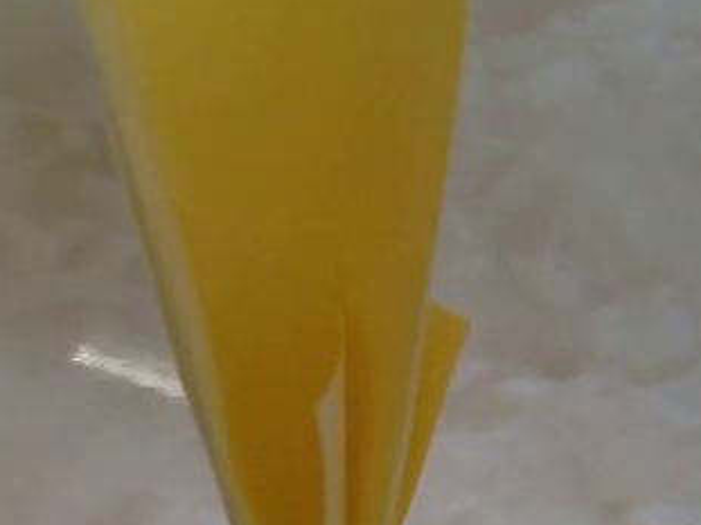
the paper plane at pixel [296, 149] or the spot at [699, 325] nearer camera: The paper plane at pixel [296, 149]
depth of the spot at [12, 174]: 0.17 m
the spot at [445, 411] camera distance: 0.22 m
